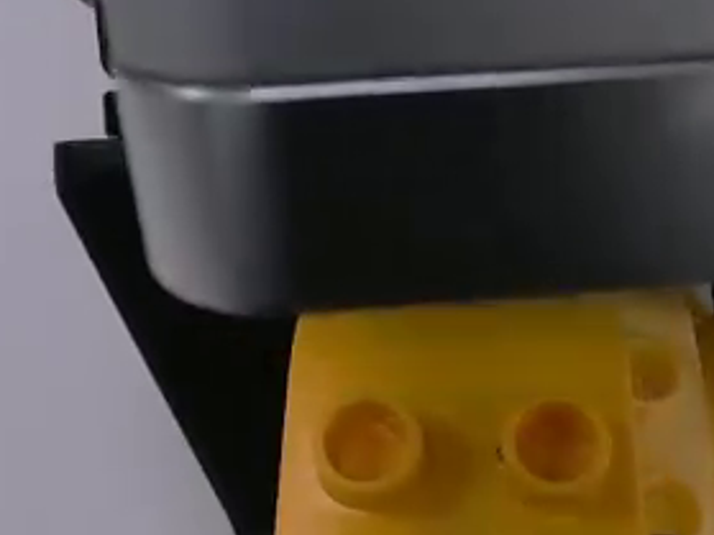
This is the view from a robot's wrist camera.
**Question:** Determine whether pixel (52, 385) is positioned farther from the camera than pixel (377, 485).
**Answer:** yes

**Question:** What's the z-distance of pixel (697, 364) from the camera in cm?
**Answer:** 11

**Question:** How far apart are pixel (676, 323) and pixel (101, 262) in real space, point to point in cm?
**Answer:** 6

